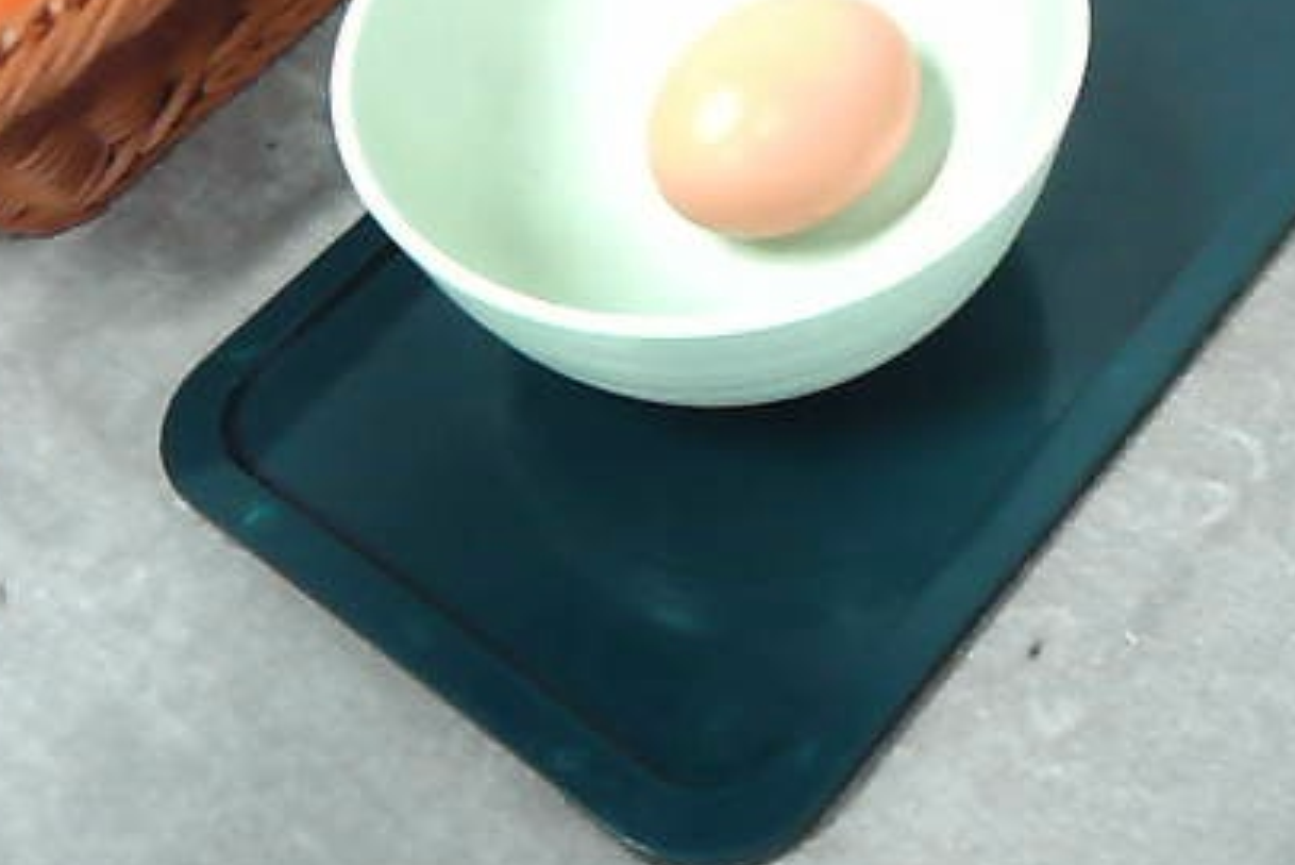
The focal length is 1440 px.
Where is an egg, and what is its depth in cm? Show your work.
Location: (779, 113)
Edges: (667, 201), (899, 26)
Span in the image = √((899 - 667)² + (201 - 26)²) = 291 px
Actual span ≈ 5.6 cm
Depth = focal length · actual span / span in the image = 1440 · 5.6 / 291 = 27.7 cm
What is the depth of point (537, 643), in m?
0.273
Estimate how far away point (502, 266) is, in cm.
27.6
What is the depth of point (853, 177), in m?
0.275
